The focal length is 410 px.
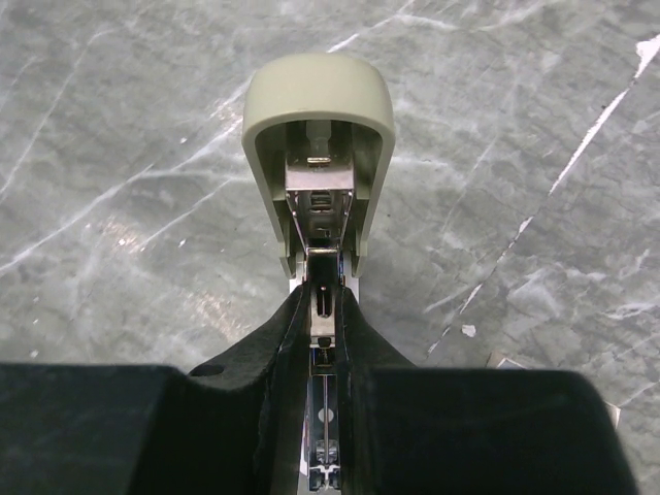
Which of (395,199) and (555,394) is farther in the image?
(395,199)

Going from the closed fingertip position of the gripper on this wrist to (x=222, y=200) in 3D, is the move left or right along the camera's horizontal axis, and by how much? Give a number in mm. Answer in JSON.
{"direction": "left", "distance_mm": 50}

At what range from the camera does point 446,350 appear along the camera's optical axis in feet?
0.626

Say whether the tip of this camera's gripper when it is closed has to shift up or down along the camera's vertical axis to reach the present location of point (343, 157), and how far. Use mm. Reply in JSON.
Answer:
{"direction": "up", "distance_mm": 38}

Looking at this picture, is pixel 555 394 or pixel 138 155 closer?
pixel 555 394

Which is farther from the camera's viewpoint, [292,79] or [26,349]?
[26,349]

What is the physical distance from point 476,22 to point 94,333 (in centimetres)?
24.0

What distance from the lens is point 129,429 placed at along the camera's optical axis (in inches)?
1.22

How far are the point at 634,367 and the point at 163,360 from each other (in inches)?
8.78

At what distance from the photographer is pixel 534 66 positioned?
0.196 metres

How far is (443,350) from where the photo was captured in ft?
0.626

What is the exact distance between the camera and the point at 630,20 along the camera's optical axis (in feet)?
0.642

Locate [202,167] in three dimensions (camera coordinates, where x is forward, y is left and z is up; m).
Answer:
(0.197, 0.065, 0.038)

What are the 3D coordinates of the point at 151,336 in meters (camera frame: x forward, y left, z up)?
(0.194, 0.089, -0.044)

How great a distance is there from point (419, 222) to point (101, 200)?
15.5 centimetres

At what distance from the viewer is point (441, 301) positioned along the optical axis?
0.629ft

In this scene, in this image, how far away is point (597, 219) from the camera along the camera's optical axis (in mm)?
192

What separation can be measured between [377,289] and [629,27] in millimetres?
177

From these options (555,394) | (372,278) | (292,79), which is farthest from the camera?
(372,278)

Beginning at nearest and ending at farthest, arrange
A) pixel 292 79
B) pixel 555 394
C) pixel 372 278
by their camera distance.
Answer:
pixel 555 394, pixel 292 79, pixel 372 278

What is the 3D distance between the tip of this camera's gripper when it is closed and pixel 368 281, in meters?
0.048

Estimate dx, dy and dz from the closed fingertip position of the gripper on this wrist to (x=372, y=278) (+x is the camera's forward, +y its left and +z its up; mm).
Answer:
(43, -22, 3)

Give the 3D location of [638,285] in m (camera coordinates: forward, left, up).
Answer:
(0.190, -0.143, -0.019)

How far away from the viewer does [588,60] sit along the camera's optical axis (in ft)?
0.641

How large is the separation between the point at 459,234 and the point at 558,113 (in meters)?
0.076

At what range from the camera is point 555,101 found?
195 mm

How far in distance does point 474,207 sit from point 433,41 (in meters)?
0.084
